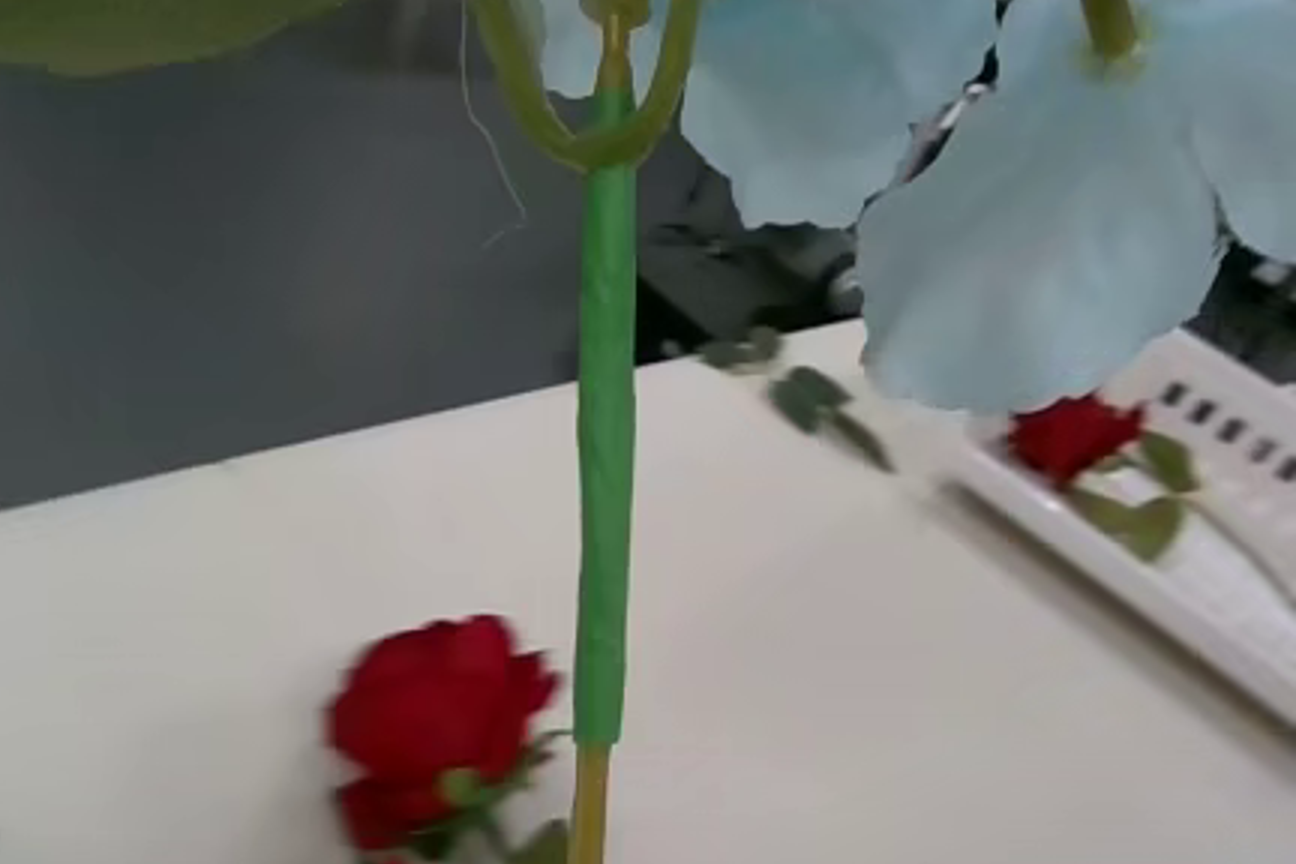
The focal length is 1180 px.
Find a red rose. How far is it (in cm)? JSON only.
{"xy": [1072, 439], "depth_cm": 80.3}
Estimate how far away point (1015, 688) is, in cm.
63.6
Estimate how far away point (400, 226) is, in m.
2.801
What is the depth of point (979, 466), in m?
0.757
